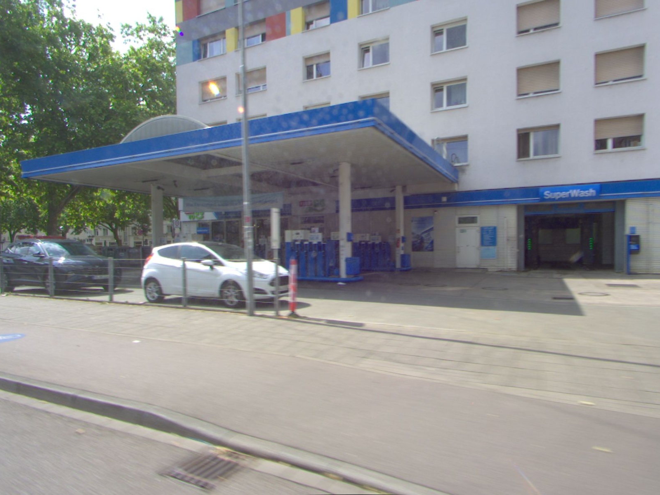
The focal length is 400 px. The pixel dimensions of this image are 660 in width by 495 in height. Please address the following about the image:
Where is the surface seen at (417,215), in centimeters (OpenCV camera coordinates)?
(465, -166, 2123)

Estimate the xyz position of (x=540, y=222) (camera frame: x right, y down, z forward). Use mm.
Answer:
(13487, -1530, 25101)

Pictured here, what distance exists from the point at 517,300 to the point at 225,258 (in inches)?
303

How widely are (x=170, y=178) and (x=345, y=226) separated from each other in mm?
8902

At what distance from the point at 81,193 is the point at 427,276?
3669 cm

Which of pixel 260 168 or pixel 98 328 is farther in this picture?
pixel 260 168

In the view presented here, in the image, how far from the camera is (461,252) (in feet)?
66.2

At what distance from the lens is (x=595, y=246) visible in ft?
83.4

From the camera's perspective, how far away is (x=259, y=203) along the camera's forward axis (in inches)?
672

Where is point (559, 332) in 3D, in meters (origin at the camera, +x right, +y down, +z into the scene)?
(3.70, 1.30, 6.26)

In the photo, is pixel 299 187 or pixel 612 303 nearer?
pixel 612 303

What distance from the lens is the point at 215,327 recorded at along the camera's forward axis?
23.4ft

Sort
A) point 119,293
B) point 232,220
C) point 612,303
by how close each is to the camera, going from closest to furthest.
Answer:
point 612,303 → point 119,293 → point 232,220

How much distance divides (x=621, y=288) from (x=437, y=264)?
29.9ft

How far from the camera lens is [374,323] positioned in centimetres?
712

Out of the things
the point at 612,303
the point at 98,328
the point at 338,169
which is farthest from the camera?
the point at 338,169

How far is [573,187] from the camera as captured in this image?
17512 mm

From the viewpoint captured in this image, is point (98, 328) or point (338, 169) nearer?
point (98, 328)

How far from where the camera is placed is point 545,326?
682 centimetres

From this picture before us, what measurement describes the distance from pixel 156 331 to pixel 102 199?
138 feet

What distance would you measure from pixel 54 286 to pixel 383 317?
940 cm

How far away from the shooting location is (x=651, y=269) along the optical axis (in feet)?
53.5

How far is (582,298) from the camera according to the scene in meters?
11.0
